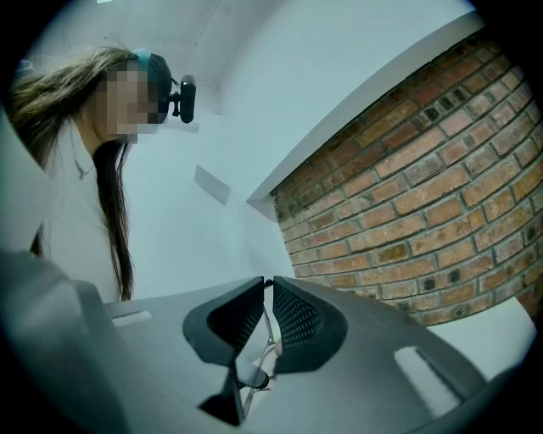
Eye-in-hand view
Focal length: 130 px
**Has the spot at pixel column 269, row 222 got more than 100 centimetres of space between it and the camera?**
no

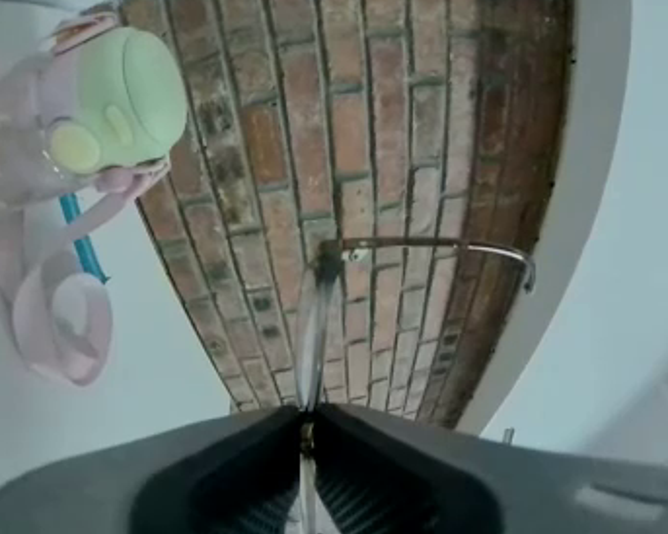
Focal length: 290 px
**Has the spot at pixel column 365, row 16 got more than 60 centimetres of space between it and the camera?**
no

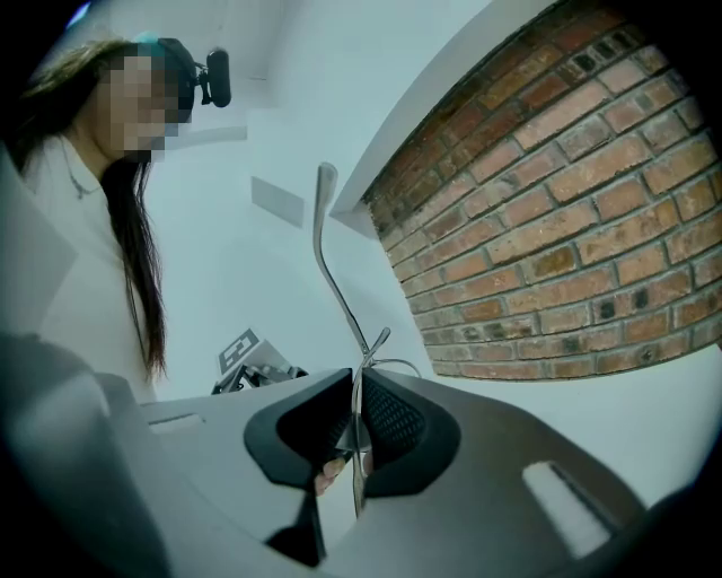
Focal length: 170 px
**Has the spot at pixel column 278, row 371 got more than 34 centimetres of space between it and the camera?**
no

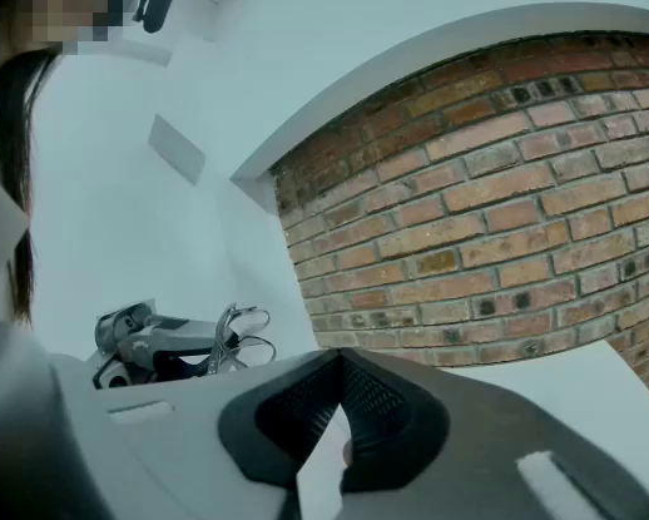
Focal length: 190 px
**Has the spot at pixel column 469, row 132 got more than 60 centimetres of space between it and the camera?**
no

